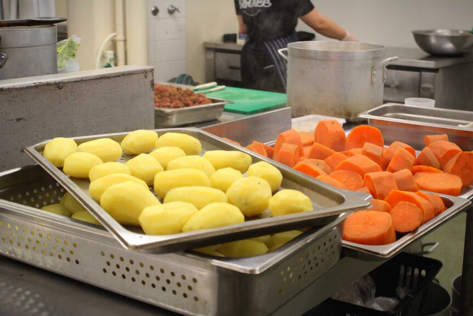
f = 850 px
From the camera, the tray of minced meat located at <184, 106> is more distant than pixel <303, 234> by 1.19 m.
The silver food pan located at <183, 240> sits 1.44 m from the camera.
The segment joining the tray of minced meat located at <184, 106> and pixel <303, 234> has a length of 1.27 m.
